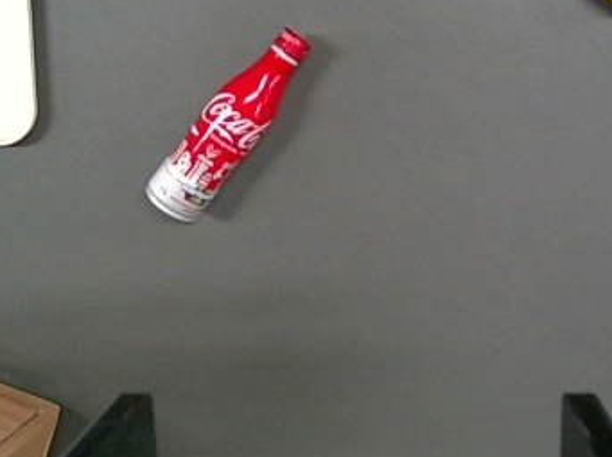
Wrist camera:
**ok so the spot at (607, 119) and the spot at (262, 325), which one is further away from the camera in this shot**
spot at (262, 325)

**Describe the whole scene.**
A red and white Coca-Cola bottle lies on its side on a plain grey surface. Part of a white object with a rounded corner shows at the upper left, and the corner of a brown, wood-like object shows at the lower left. Dark gripper fingers are visible at the bottom edge of the view.

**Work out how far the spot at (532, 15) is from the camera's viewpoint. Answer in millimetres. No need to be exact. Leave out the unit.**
569

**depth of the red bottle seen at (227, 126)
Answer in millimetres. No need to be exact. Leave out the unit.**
586

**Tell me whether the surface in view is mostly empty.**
Yes, most of the surface is empty.

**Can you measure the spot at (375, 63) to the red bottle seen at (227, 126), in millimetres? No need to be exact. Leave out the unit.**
141

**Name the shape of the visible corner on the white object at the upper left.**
Rounded

